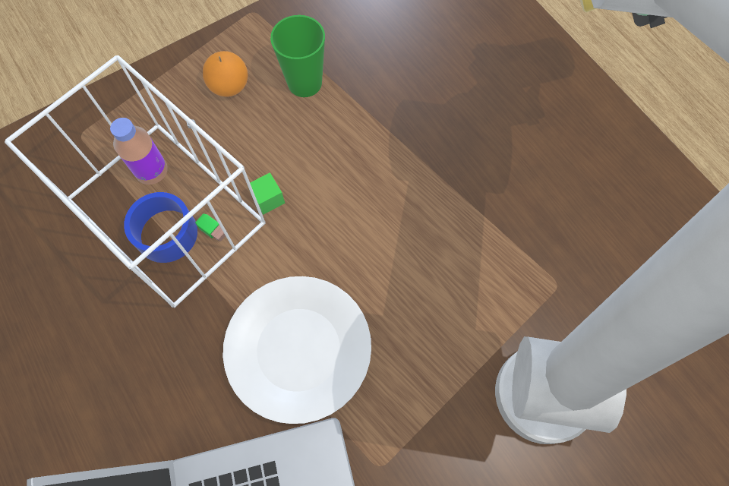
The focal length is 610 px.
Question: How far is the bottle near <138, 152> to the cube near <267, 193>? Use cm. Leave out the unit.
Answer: 18.7

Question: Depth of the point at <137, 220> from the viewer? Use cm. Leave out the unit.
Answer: 89.0

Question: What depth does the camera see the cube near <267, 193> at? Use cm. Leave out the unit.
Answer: 89.0

